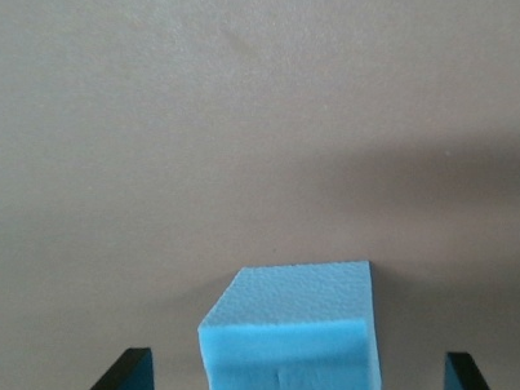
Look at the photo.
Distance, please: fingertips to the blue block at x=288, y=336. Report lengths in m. 0.010 meters
